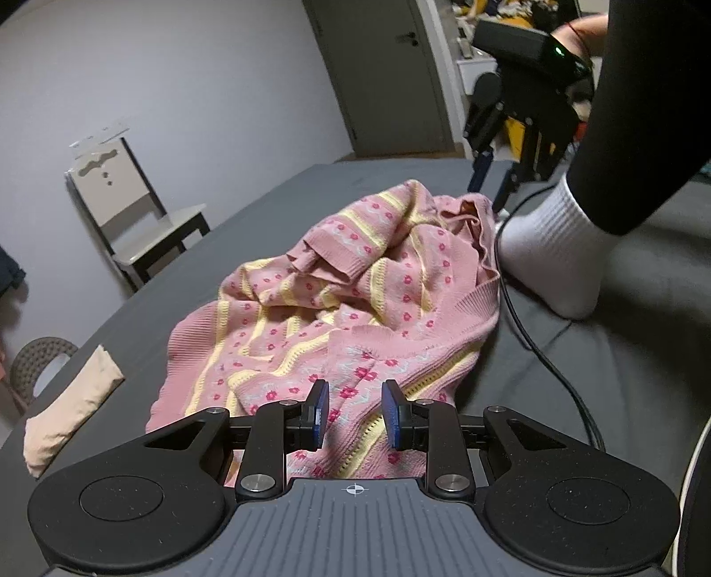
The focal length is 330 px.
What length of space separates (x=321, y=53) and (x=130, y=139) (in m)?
1.682

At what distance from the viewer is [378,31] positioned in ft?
5.685

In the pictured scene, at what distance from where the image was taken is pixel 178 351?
328 mm

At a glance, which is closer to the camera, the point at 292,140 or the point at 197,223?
the point at 197,223

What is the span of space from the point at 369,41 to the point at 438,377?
8.456ft

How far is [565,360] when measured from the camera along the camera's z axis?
0.228 m

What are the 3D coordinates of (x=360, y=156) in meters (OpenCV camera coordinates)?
(0.079, -1.301, 2.624)

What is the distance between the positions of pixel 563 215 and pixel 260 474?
0.270m

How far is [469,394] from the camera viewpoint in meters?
0.239

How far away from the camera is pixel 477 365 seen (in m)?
0.256

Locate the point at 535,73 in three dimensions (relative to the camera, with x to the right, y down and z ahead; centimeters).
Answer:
(16.1, -20.4, 19.9)

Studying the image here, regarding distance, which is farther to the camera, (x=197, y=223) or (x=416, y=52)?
(x=416, y=52)

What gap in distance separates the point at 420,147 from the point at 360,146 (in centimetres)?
53.4

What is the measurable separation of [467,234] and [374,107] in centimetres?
244.5

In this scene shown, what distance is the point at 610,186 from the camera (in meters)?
0.171

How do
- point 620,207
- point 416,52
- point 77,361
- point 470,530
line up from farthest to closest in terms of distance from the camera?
point 416,52
point 77,361
point 620,207
point 470,530

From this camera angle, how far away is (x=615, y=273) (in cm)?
27.6

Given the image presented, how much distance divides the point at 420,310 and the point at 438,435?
208mm

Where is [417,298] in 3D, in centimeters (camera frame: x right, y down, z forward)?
(5.9, -0.7, 28.3)

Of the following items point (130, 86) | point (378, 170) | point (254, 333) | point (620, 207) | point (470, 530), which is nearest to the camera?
point (470, 530)

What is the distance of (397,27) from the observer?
1.654 meters

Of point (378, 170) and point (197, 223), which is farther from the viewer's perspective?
point (197, 223)

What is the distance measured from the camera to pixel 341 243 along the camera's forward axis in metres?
0.289
